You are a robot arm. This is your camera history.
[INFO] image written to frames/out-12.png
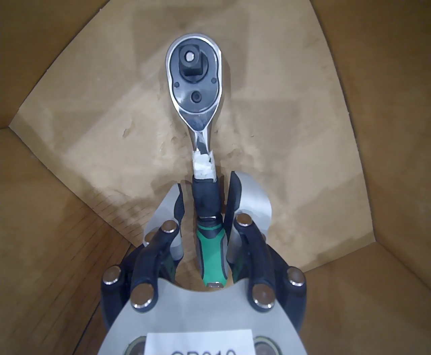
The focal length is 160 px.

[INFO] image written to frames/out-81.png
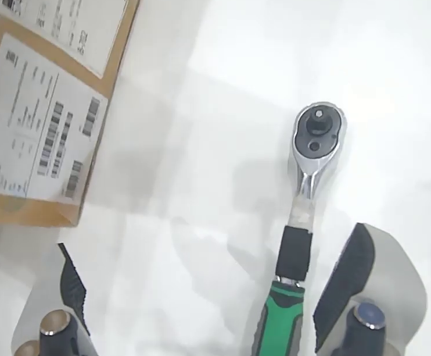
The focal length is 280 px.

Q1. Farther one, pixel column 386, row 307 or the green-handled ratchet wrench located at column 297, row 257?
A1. The green-handled ratchet wrench located at column 297, row 257

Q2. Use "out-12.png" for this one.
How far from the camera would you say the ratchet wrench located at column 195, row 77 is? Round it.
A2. 9 cm

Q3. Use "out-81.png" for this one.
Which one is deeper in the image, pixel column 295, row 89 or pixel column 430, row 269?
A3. Pixel column 295, row 89

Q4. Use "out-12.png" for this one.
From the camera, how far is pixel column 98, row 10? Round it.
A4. 9 cm

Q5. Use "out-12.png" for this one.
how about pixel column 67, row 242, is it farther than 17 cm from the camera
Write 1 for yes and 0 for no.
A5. 0

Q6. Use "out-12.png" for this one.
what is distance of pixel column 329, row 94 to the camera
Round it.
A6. 11 cm

